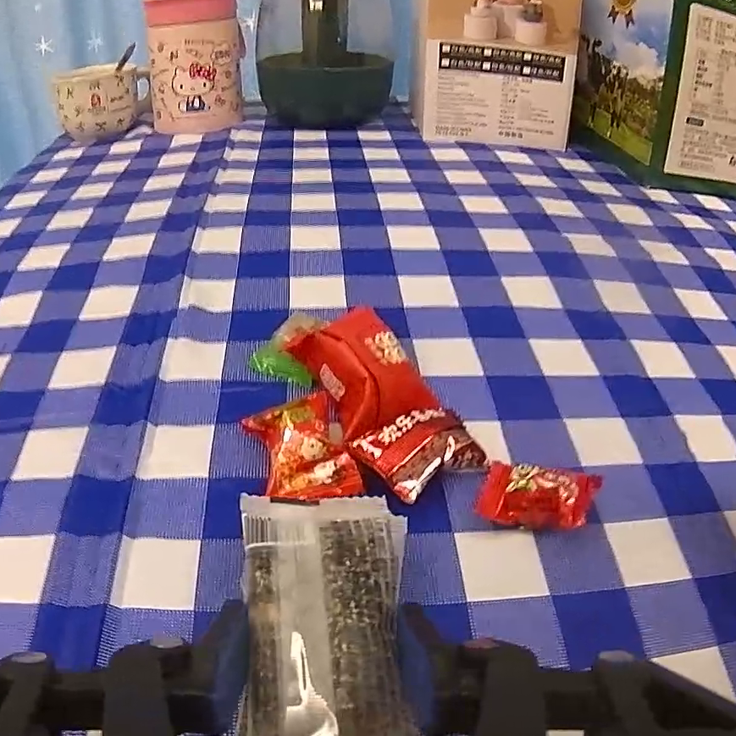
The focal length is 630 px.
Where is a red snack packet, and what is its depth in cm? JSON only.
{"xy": [534, 497], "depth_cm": 19.6}
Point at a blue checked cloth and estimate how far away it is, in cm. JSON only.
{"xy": [39, 467], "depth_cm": 22.7}
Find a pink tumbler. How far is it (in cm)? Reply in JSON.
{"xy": [195, 35], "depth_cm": 45.1}
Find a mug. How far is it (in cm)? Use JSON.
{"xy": [96, 100], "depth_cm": 48.6}
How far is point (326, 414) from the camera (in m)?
0.225
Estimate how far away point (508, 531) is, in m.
0.207
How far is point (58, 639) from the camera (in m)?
0.177
